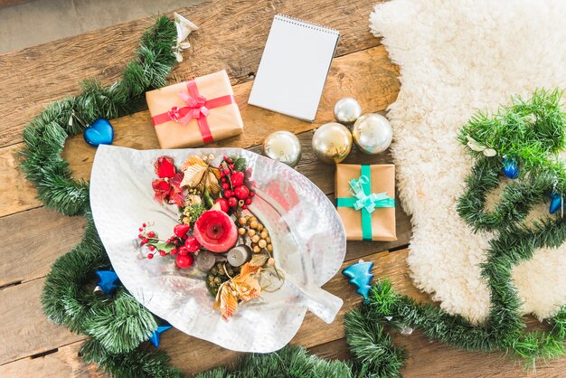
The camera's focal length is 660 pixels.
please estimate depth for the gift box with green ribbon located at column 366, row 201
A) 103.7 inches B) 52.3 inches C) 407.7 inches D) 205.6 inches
B)
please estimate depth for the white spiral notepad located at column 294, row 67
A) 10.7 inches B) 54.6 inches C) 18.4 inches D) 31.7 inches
B)
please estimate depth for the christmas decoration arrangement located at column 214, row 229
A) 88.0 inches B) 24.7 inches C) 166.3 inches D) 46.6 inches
D)
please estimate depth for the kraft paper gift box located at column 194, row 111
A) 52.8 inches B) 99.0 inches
A)
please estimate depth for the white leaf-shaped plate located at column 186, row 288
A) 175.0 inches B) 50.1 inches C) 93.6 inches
B)
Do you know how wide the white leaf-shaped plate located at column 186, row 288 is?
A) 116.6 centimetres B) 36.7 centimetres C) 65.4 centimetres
B)
